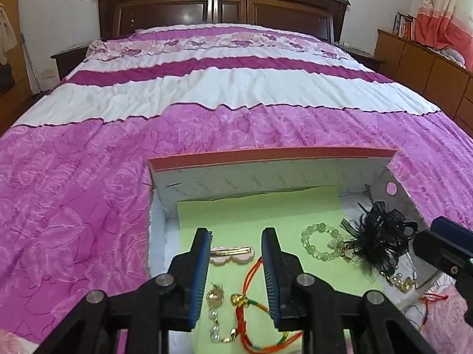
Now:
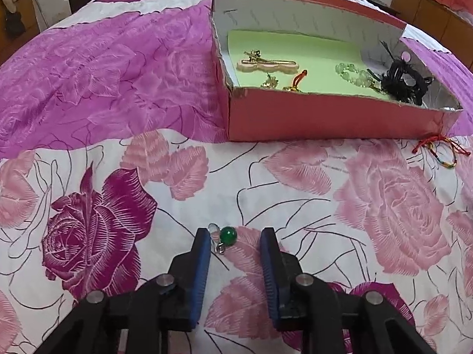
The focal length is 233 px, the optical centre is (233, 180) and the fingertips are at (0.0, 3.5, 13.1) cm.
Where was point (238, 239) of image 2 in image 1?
out of view
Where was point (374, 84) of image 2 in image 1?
[345, 251]
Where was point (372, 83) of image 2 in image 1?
[343, 251]
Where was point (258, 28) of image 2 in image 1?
[210, 195]
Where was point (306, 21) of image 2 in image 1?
[270, 178]
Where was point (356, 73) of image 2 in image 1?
[327, 233]
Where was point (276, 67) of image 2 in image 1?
[227, 259]
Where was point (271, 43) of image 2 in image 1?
[227, 215]
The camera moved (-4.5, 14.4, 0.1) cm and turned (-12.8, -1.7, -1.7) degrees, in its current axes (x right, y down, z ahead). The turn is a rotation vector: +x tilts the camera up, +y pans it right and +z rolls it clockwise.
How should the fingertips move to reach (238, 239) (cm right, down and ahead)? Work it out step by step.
Same point in image 1: out of view, so can't triangulate
Depth ≈ 12.5 cm
Right of the camera = (x - centre x) * depth / focal length = (238 - 233) * 12.5 / 233 = 0.3 cm
Down from the camera = (y - centre y) * depth / focal length = (239 - 180) * 12.5 / 233 = 3.2 cm
From the fingertips = (right, down, depth) - fingertips = (0.3, 3.2, 12.5) - (0.0, 3.5, 13.1) = (0.3, -0.3, -0.6) cm
If I closed now, would that point be between the fingertips? yes
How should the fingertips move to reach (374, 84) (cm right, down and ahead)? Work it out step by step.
Same point in image 1: (345, 251)
Lens distortion: too large to triangulate
Depth ≈ 22.7 cm
Right of the camera ≈ 17.1 cm
Down from the camera ≈ -11.7 cm
From the fingertips = (right, down, depth) - fingertips = (17.1, -11.7, 22.7) - (0.0, 3.5, 13.1) = (17.1, -15.2, 9.6) cm
If I closed now, would that point be between the fingertips? no
